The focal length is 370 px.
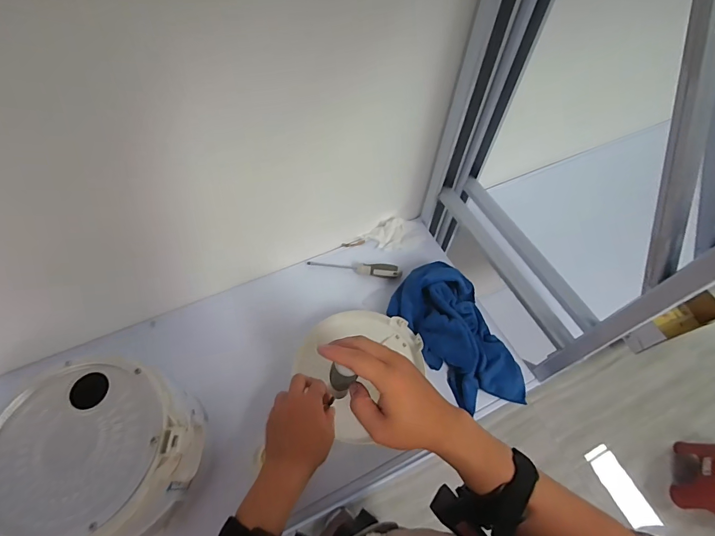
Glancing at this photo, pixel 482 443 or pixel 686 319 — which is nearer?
pixel 482 443

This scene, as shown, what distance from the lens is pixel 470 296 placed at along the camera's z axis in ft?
2.289

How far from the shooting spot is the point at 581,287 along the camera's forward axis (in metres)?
0.614

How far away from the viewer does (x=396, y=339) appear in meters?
0.637

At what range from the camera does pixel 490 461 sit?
37.1cm

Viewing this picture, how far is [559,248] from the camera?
2.076 feet

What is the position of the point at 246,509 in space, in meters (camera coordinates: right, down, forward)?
(-0.122, 0.266, 0.409)

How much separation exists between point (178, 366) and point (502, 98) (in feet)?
2.273

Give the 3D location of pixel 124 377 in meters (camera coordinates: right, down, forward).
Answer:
(-0.271, 0.128, 0.433)

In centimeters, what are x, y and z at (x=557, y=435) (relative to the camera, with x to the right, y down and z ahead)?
(82.3, 69.0, 152.8)

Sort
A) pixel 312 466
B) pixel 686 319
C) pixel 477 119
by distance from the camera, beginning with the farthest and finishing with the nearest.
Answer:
1. pixel 686 319
2. pixel 477 119
3. pixel 312 466

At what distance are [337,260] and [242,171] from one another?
0.252 metres

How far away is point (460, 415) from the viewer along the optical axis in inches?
15.13

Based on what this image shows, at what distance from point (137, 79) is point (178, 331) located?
0.421 meters

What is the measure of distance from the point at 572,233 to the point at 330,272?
432 mm

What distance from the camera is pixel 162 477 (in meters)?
0.394

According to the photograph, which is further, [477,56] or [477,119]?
[477,119]

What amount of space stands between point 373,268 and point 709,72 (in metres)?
0.523

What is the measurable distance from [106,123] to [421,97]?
499 mm

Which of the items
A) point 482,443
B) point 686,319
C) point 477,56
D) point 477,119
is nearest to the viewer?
point 482,443

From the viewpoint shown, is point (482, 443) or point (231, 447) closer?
point (482, 443)

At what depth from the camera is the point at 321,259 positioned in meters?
0.755

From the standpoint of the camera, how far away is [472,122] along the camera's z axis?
0.612 m
